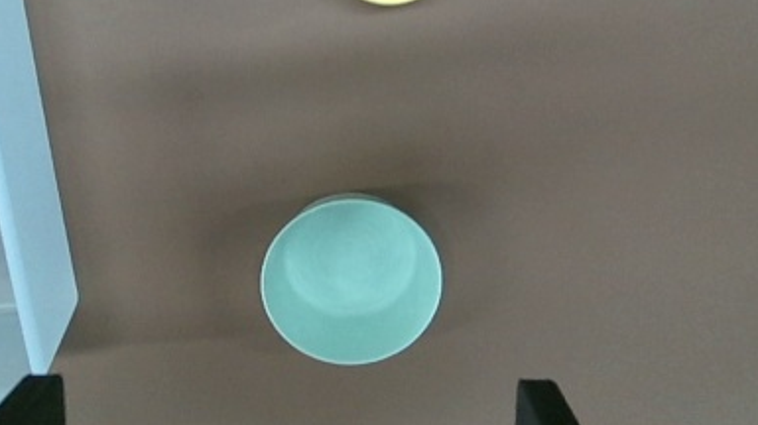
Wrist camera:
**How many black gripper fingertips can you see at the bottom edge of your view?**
Two

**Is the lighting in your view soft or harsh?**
Soft, with faint shadows

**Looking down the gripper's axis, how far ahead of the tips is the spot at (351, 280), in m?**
0.383

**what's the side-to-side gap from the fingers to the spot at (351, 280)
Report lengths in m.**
right by 0.016

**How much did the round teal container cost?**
I can't tell its price from a photo.

